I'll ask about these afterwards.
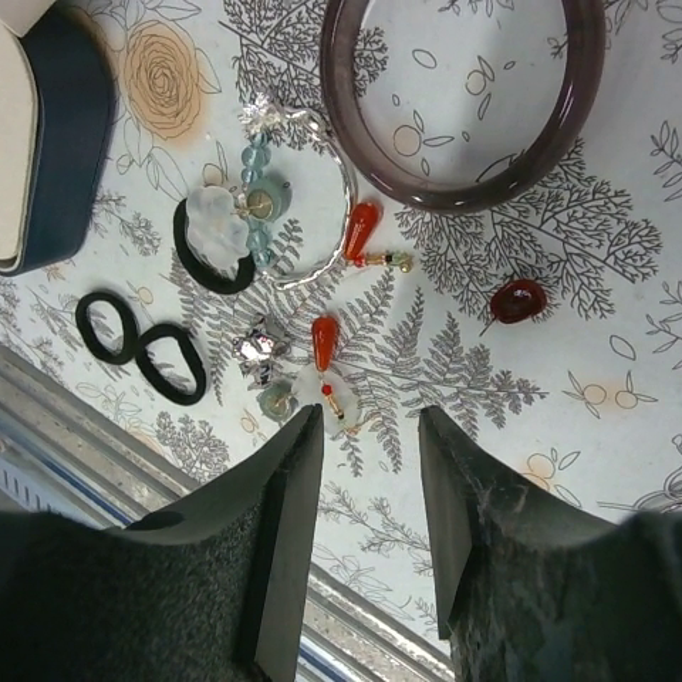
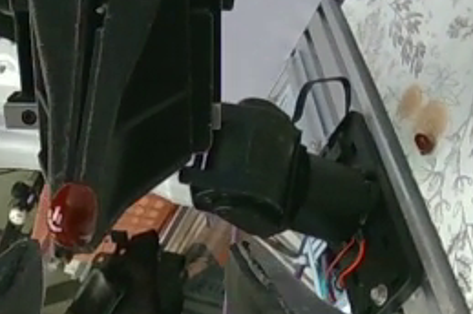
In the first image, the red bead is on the right.
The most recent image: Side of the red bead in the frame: left.
